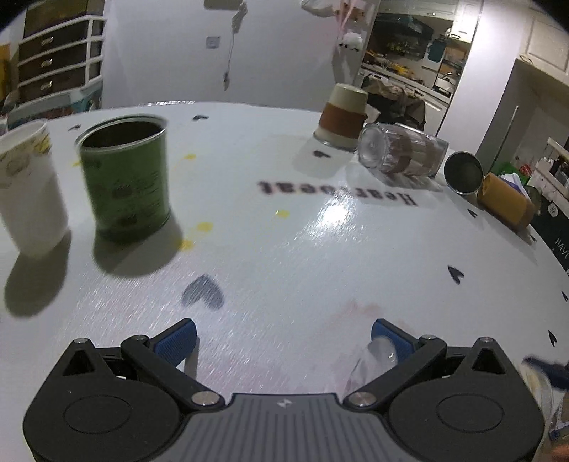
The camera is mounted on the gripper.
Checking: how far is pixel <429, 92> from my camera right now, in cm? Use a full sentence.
The depth of pixel <429, 92> is 166.7cm.
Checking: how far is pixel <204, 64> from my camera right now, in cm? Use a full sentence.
The depth of pixel <204, 64> is 83.1cm.
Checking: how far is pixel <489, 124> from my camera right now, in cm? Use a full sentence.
The depth of pixel <489, 124> is 120.2cm.
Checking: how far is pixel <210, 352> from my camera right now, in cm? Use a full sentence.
The depth of pixel <210, 352> is 14.6cm.
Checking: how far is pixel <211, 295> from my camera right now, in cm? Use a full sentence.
The depth of pixel <211, 295> is 17.4cm.
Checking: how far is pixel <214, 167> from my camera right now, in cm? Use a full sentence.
The depth of pixel <214, 167> is 29.0cm.
